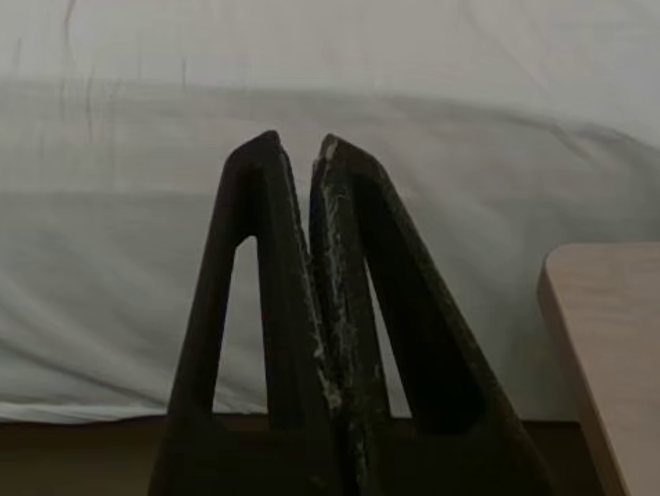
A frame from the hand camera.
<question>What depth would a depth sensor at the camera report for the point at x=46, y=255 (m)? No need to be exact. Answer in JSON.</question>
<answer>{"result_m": 0.48}</answer>
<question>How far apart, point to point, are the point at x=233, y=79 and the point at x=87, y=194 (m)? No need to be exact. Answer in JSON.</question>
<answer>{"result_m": 0.10}</answer>
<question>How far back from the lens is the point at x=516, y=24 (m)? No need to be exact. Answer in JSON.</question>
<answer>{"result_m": 0.46}</answer>
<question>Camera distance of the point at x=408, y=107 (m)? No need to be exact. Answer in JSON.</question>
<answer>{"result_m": 0.44}</answer>
